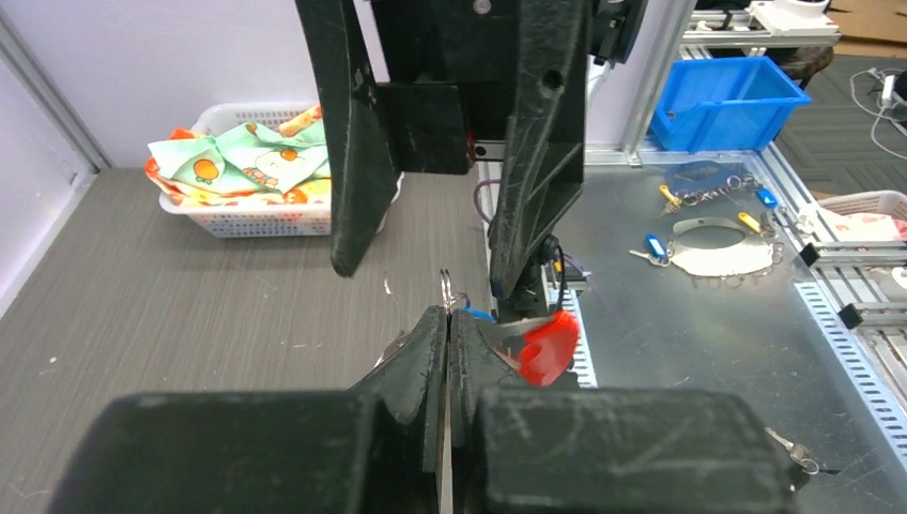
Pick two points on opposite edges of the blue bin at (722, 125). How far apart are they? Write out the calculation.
Actual size: about 18.2 cm
Opposite edges: (728, 57), (732, 149)
Size in pixels = sqrt((732 - 728)^2 + (149 - 57)^2) = 92 px
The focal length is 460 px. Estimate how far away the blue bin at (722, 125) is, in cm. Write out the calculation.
Depth = focal length * actual size / size in pixels = 460 * 18.2 / 92 = 91.0 cm
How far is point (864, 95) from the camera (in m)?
2.463
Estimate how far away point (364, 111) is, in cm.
20.3
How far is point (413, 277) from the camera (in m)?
0.704
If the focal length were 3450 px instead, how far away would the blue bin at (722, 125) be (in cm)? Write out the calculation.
Depth = focal length * actual size / size in pixels = 3450 * 18.2 / 92 = 682.5 cm
